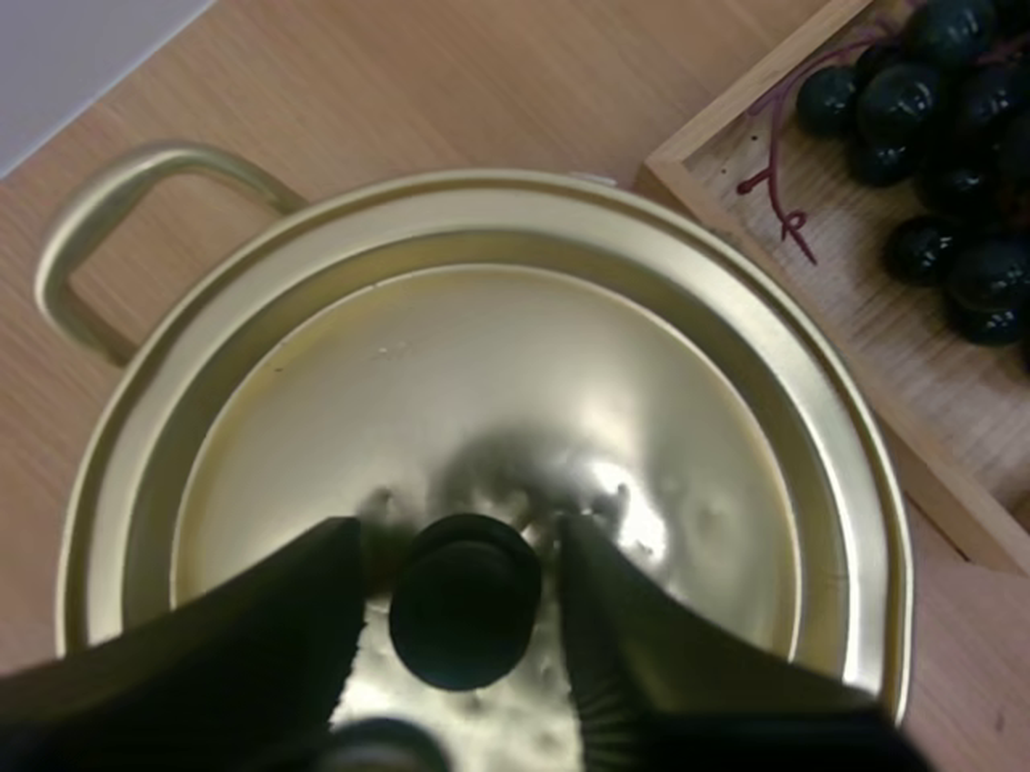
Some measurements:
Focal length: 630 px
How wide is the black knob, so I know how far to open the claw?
Approximately 2.5 cm
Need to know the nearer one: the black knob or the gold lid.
The black knob
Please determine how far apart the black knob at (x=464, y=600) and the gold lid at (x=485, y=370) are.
Approximately 5.1 cm
